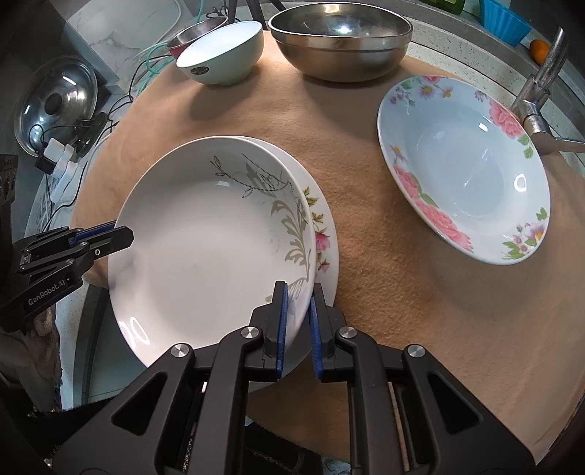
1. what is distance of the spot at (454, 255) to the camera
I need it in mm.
136 millimetres.
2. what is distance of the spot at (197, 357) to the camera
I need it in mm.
68 millimetres.
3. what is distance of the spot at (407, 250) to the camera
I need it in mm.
146 millimetres.
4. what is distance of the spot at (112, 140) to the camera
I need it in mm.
263 millimetres.
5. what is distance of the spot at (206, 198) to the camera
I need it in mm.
167 millimetres.
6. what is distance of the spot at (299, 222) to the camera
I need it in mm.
126 millimetres.
